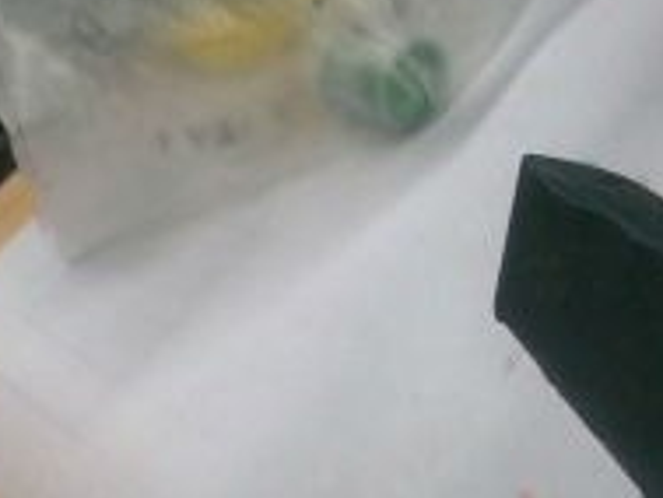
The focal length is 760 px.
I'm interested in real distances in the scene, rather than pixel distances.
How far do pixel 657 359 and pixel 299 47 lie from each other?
31.0 cm

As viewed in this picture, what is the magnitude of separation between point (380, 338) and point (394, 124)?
12.0 cm

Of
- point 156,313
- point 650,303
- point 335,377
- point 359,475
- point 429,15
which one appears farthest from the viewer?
point 429,15

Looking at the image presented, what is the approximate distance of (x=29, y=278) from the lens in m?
0.383

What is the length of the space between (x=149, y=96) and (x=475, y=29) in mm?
163

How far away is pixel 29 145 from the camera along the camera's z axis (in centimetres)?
33.7

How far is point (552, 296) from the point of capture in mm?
103

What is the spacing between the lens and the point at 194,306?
329mm

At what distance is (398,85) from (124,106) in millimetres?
126

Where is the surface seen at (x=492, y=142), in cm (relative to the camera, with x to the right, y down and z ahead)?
(6.6, -4.6, 34.3)

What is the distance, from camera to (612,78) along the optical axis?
346 mm

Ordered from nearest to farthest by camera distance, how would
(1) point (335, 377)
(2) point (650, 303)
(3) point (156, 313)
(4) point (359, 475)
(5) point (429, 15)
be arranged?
(2) point (650, 303)
(4) point (359, 475)
(1) point (335, 377)
(3) point (156, 313)
(5) point (429, 15)

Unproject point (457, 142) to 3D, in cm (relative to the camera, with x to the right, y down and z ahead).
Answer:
(5.3, -4.7, 35.0)

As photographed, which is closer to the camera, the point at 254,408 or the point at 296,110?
the point at 254,408

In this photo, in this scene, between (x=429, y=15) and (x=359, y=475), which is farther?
(x=429, y=15)

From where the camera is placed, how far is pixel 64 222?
364 millimetres

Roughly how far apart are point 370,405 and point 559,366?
170 mm

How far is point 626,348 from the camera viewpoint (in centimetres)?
9.1

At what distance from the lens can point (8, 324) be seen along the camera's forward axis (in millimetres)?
361

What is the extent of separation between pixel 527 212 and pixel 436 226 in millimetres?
210

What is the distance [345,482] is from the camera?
249 mm

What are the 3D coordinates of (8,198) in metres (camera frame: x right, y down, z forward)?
(-0.218, -0.035, 0.487)
